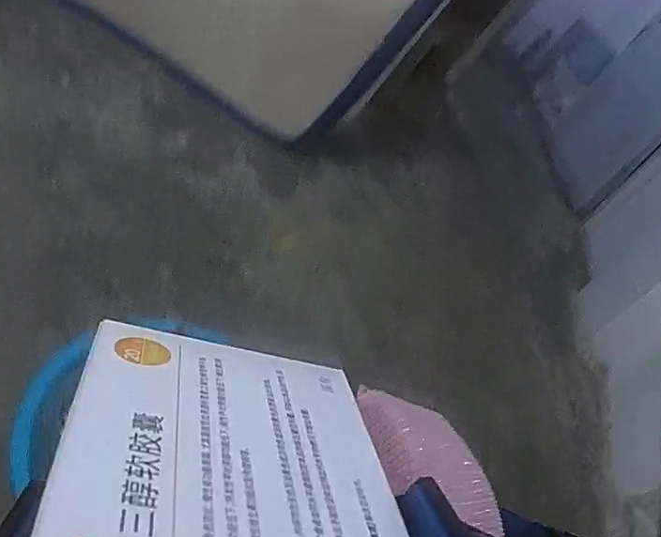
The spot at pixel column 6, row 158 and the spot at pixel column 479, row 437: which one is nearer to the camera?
The spot at pixel column 6, row 158
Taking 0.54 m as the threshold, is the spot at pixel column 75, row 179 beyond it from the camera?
Yes
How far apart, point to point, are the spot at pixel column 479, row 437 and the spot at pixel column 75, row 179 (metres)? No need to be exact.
About 0.78 m
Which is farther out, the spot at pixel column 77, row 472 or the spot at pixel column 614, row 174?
The spot at pixel column 614, row 174
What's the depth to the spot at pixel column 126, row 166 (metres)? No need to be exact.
About 0.87 m
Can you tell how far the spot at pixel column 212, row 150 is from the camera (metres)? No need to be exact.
About 1.03 m
